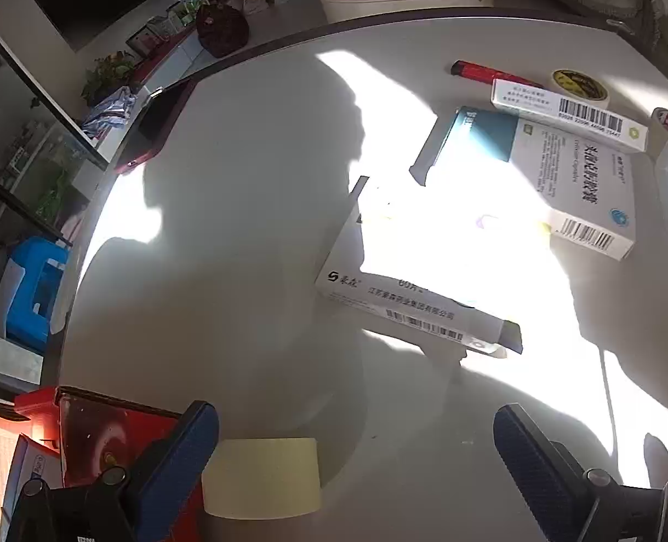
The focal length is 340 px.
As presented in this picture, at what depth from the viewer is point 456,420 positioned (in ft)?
0.436

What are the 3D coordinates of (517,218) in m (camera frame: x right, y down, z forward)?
(0.101, -0.032, 0.167)

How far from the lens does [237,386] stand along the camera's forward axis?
0.172m

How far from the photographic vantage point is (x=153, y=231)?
10.25 inches

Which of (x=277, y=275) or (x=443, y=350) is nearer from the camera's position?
(x=443, y=350)

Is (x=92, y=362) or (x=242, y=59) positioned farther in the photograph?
(x=242, y=59)

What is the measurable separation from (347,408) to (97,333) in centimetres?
22.1

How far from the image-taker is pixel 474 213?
17.7 cm

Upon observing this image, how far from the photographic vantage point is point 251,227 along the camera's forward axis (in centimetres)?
22.2

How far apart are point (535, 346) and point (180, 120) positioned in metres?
0.421

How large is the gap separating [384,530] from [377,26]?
0.488 meters

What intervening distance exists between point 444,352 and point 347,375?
0.158 ft

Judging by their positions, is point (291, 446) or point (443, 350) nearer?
point (291, 446)

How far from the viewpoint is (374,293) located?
17.1 cm

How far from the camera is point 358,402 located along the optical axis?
15.0 cm

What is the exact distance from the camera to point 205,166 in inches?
10.96

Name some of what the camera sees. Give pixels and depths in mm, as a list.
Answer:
- red stick (478, 71): 233 mm
- cream tape roll (264, 478): 110 mm
- red box (105, 456): 92 mm
- yellow tape roll (579, 86): 182 mm

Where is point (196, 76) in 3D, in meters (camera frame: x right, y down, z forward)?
(-0.208, -0.295, 0.412)
